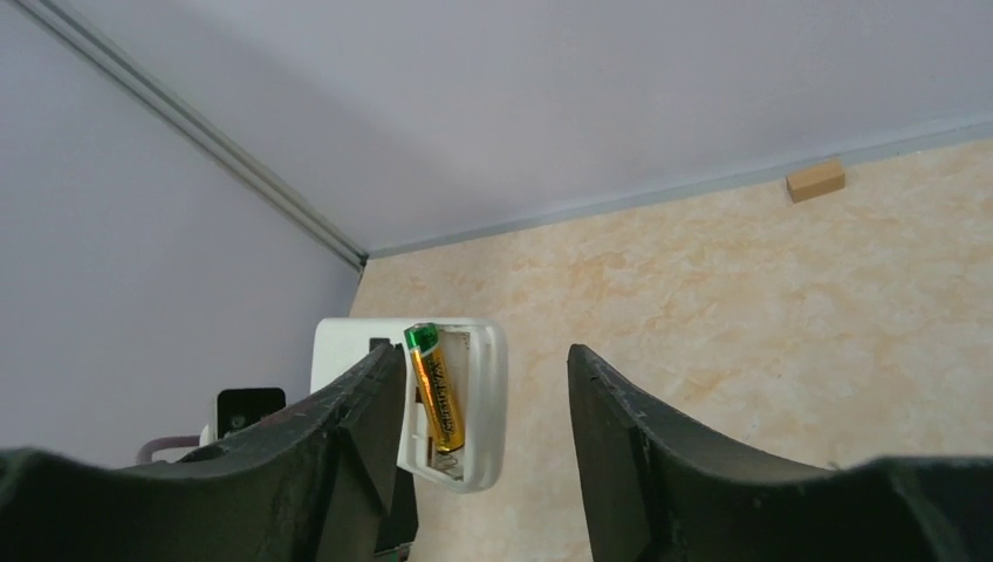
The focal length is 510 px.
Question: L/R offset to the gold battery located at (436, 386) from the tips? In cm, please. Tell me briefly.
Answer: About 1.5 centimetres left, I think.

